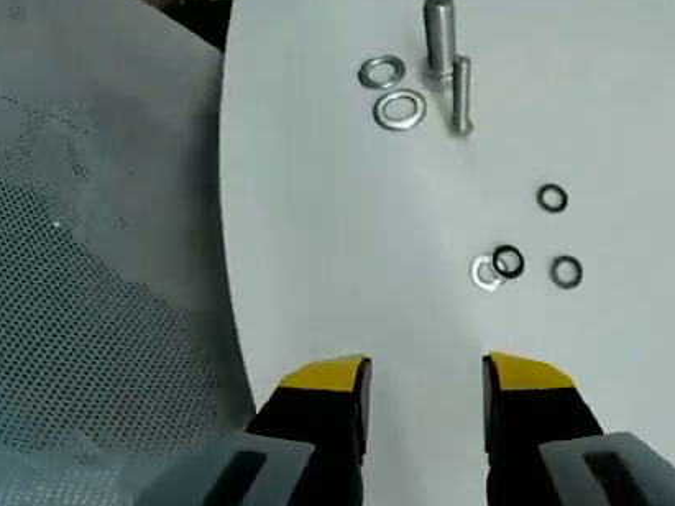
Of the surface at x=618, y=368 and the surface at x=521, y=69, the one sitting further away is the surface at x=521, y=69.
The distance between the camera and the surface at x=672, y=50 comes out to 157 millimeters.
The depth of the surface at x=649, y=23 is 170 millimeters.
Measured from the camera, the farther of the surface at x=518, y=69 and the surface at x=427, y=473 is the surface at x=518, y=69.
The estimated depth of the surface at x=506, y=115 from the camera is 189 millimeters.
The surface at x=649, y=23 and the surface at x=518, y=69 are 182 millimeters apart.
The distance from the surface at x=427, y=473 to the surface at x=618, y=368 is 111 millimeters.
